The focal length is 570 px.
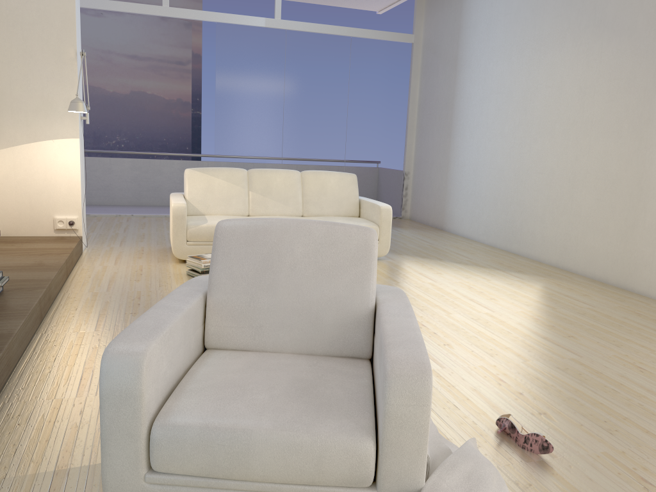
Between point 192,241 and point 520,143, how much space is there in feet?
12.5

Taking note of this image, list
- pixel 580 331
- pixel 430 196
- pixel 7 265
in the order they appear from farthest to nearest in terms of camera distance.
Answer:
pixel 430 196, pixel 7 265, pixel 580 331

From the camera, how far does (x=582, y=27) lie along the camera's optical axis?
18.1 feet

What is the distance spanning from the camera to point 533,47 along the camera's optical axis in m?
6.23

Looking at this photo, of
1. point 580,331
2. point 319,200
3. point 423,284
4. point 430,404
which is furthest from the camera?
point 319,200

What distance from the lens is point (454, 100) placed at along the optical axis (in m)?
7.86

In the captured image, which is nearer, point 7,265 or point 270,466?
point 270,466

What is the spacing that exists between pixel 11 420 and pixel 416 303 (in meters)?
2.78

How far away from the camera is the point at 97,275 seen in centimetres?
466

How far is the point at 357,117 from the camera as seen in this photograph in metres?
8.75

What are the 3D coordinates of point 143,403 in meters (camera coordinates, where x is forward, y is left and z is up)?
(1.56, 0.51, -0.43)

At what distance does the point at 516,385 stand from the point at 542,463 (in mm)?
726

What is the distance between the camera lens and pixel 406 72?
8845 mm

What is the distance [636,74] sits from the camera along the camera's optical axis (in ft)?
16.1

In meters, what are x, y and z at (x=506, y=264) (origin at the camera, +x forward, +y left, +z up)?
(5.93, -1.86, -0.19)

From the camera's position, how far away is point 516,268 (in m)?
5.73

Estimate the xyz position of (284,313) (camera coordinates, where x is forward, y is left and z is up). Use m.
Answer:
(2.07, 0.16, -0.25)

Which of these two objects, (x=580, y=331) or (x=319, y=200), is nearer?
(x=580, y=331)

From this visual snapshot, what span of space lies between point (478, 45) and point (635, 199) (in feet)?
10.7

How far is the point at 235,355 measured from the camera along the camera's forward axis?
205 centimetres

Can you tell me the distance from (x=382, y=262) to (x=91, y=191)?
17.6ft

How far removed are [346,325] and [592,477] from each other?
1052 mm

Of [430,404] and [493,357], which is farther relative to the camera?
[493,357]
